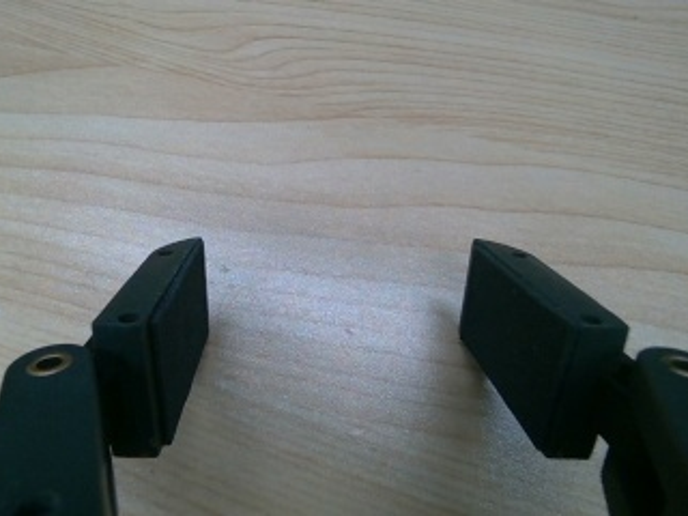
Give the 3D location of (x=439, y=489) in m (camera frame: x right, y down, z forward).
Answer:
(0.019, 0.047, 0.097)

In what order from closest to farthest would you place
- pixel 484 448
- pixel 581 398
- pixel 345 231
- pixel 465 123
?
pixel 581 398
pixel 484 448
pixel 345 231
pixel 465 123

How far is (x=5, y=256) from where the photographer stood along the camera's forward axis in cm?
11.1

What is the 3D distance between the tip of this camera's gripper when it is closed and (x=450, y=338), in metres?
0.029

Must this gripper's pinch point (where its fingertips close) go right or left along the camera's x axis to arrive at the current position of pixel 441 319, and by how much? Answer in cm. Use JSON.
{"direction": "right", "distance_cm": 2.6}

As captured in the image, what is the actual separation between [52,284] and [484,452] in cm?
10.8

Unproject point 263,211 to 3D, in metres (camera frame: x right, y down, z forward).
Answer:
(-0.022, -0.012, 0.125)

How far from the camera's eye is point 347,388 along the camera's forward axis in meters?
0.105

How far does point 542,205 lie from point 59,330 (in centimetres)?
12.8

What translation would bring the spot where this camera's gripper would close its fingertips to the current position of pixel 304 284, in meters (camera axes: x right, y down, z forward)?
(-0.008, -0.002, 0.003)

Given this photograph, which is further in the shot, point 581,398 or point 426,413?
point 426,413

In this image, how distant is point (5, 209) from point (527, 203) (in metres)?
0.142

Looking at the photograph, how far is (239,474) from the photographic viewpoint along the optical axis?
0.310 feet

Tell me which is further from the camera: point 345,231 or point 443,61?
point 443,61

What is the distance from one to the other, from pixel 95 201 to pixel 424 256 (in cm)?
9.0

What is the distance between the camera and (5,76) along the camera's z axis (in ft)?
0.460

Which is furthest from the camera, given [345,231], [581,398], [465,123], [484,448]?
[465,123]

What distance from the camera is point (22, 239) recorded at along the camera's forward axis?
0.114 meters

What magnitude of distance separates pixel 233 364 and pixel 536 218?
8.8cm

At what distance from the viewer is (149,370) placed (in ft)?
0.215

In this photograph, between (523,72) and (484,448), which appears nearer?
(484,448)

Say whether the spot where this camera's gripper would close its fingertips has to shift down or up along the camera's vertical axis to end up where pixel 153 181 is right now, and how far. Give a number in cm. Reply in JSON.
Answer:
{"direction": "up", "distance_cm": 3.0}

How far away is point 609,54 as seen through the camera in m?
0.163

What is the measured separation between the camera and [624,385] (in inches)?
2.77

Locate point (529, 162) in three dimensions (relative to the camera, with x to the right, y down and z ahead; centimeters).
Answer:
(5.3, -2.7, 13.9)

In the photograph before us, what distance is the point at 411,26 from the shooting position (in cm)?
16.5
